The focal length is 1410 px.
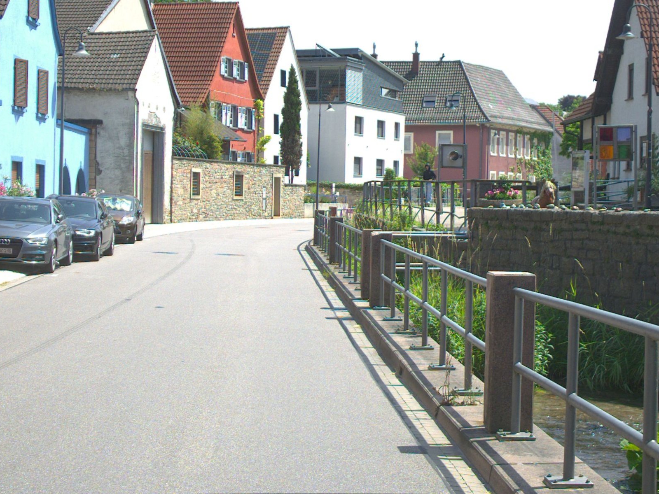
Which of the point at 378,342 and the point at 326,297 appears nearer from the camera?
the point at 378,342

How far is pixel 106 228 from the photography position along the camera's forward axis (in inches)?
1275

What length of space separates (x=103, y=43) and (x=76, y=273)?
33.2 meters

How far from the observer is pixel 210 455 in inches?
362

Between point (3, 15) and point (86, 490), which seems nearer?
point (86, 490)

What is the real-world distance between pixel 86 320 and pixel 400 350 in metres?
4.82

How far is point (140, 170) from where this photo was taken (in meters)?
57.0

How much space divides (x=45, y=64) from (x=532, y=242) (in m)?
28.6

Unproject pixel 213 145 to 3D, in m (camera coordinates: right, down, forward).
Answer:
(-5.63, -4.90, 68.25)

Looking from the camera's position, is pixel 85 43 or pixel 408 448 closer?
pixel 408 448

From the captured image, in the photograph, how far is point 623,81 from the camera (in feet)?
178

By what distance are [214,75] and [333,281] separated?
4670cm

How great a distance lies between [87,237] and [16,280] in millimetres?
6434

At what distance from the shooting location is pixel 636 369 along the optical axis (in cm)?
1713

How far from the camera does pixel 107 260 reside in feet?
106

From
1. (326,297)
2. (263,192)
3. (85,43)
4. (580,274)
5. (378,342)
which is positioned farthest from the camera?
(263,192)

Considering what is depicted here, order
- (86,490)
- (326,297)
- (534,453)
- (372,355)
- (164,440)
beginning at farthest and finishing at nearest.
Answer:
(326,297) → (372,355) → (164,440) → (534,453) → (86,490)

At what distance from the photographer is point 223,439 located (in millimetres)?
9913

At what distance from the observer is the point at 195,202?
63850mm

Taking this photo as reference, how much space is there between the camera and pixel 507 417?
969 centimetres

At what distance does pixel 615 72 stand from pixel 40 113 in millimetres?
22312

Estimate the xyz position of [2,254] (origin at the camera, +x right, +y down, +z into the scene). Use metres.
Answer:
(-6.32, 0.14, 27.15)

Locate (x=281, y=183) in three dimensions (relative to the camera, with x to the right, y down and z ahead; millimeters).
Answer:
(-2548, -3354, 74864)
